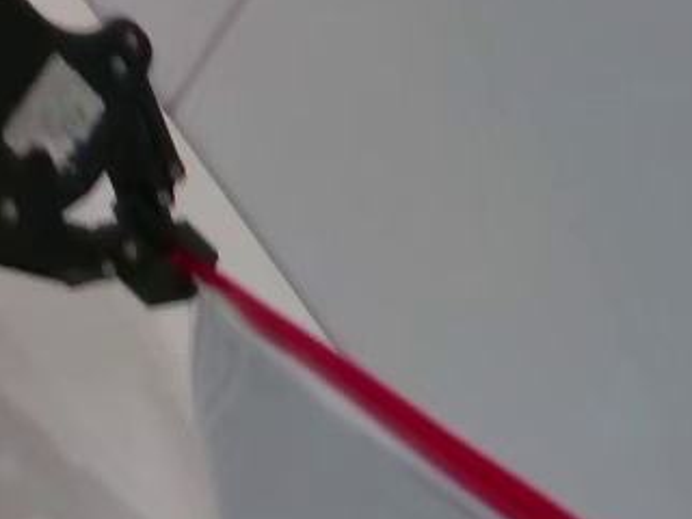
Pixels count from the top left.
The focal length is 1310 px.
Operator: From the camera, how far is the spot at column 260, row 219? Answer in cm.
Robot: 62.4
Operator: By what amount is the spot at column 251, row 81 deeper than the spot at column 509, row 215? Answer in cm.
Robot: 10.1
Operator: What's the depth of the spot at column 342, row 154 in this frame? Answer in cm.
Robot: 58.7
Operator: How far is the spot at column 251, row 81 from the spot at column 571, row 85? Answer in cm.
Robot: 18.0
